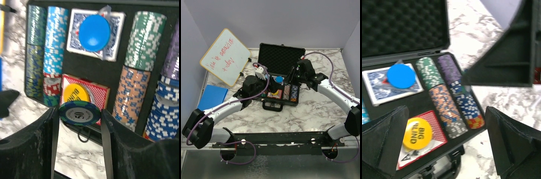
Q: Relative to the spot at pixel 163,65, how far back does the spot at pixel 80,34 sit? A rough figure will do.
A: ~0.03 metres
Q: Give me the difference in range between the spot at pixel 75,161 and the spot at pixel 154,26, the first being farther. A rough figure will do.
A: ~0.21 metres
Q: Which is farther away in this picture, the spot at pixel 38,49 or the blue disc at 94,32?
A: the spot at pixel 38,49
Q: Is the spot at pixel 25,69 farther from the camera than the spot at pixel 148,71, or is it the other way around?
A: the spot at pixel 25,69
Q: Straight-line distance, the spot at pixel 38,49 to the blue disc at 94,32? A rough figure will do.
A: ~0.14 metres
